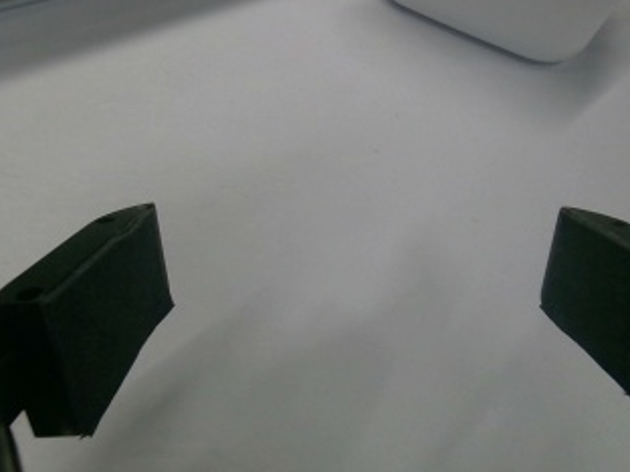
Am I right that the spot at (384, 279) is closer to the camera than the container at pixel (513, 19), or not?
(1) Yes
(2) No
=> (1)
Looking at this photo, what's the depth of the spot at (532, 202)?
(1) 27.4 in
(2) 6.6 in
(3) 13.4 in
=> (2)
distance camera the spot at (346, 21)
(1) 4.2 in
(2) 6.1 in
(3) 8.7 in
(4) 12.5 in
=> (3)
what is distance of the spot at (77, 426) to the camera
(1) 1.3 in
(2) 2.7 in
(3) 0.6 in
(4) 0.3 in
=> (2)
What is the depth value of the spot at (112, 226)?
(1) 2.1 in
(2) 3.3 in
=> (2)
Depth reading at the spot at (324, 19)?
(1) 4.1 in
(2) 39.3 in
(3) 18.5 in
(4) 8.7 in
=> (4)
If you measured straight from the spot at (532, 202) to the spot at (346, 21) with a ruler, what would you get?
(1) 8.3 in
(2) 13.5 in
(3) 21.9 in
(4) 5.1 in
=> (4)
